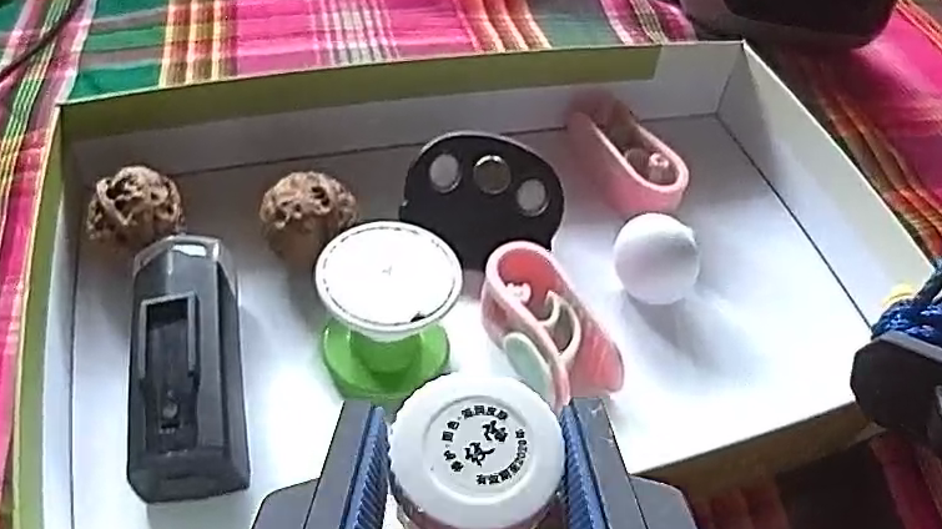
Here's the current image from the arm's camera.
<question>Which way should the white ball be pushed to move it toward the nearest side edge of the photo, left or right?</question>
<answer>Right</answer>
<question>If you counted objects on each side of the photo's vertical midline, which side's count, right or left, would include the white ball?</question>
<answer>Right</answer>
